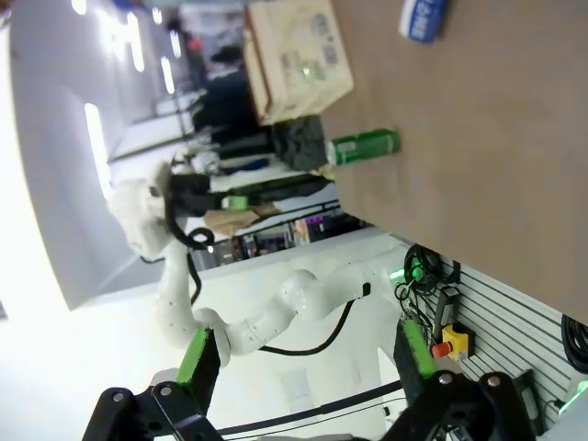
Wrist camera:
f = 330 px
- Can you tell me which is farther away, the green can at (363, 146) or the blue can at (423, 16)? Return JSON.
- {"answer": "green can"}
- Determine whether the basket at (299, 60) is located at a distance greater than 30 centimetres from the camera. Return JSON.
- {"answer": true}
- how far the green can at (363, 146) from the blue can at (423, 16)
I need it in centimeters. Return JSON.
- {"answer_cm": 27.7}
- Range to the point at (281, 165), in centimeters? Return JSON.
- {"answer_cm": 205.3}
